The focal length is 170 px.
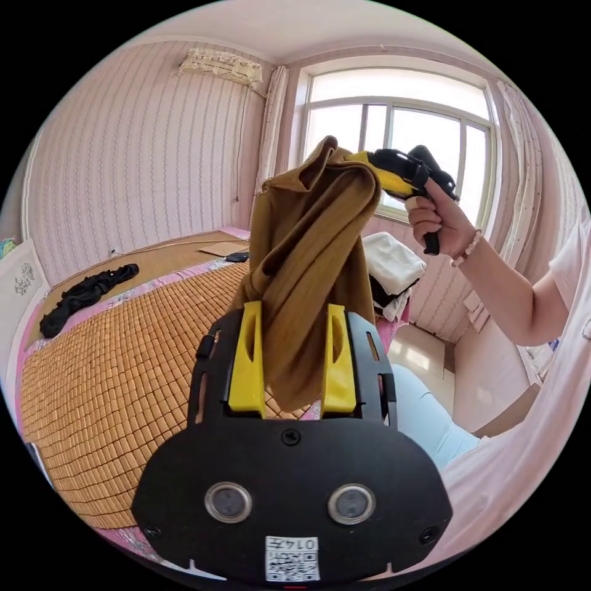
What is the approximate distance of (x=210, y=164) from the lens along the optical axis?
1.567 m

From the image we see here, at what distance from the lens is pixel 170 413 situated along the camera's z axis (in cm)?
32.5

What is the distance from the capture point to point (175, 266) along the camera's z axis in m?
1.058

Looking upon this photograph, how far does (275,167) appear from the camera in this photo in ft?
6.491

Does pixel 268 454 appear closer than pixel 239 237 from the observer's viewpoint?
Yes

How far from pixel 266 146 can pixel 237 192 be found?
765mm

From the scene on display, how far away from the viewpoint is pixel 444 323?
151.0cm

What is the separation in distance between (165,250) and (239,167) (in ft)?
4.967

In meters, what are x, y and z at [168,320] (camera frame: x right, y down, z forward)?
(-0.545, 0.080, 0.615)

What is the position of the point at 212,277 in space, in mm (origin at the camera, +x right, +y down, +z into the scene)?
(-517, -145, 968)

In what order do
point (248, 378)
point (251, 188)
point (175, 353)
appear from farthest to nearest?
point (251, 188), point (175, 353), point (248, 378)

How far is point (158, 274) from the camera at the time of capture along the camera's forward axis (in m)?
0.946

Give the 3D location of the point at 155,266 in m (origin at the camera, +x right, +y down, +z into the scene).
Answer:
(-1.091, -0.269, 1.050)

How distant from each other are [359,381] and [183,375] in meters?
0.553

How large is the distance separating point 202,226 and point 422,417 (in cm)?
253.9

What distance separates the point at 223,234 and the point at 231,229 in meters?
0.271

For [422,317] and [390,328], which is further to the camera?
[422,317]

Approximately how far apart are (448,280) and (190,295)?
211.2 cm

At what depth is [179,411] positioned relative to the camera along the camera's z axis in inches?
13.29

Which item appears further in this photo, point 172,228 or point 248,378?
point 172,228

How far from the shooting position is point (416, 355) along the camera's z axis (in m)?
1.397

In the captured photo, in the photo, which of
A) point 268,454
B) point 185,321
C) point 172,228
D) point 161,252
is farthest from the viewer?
point 172,228

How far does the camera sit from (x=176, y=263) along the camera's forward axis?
3.653ft
